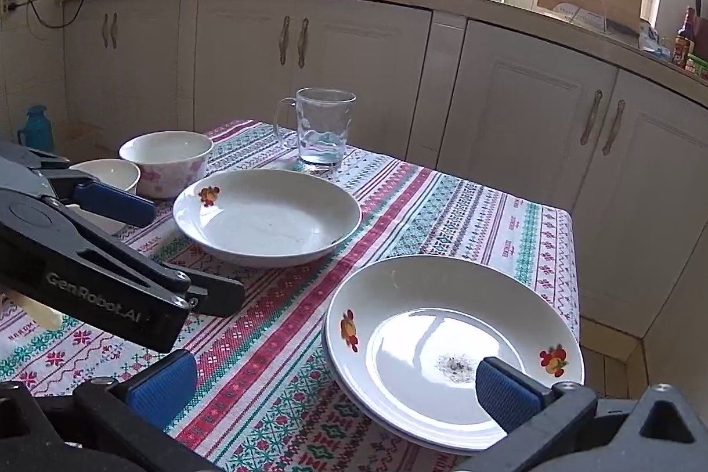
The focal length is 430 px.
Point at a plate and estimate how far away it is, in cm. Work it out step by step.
Position in the image: (250, 218)
Opposite edges: (174, 218), (360, 218)
Apparent span = 360 - 174 = 186 px
True span ≈ 17.5 cm
Distance = focal length · true span / apparent span = 430 · 17.5 / 186 = 40.5 cm
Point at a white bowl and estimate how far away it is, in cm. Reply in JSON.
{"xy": [183, 147], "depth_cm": 49.9}
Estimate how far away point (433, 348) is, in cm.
30.6
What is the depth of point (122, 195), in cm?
24.0
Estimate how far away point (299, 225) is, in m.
0.446
